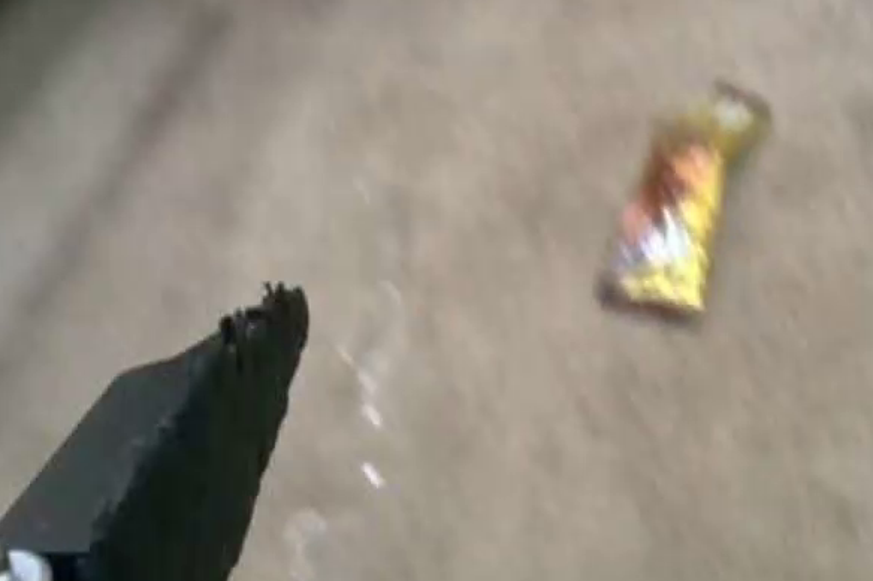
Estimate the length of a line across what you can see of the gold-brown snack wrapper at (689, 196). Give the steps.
True size ≈ 6.6 cm
Edge pixels: (638, 179), (722, 208)
Size in pixels = √((722 - 638)² + (208 - 179)²) = 89 px
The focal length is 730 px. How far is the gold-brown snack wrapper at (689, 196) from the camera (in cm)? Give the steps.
Depth = focal length × true size / size in pixels = 730 × 6.6 / 89 = 54.1 cm
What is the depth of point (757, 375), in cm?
47.7
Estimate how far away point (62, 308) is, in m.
0.605
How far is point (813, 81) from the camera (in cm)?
61.7
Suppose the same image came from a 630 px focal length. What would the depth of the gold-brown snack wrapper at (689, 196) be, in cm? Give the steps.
Depth = focal length × true size / size in pixels = 630 × 6.6 / 89 = 46.7 cm
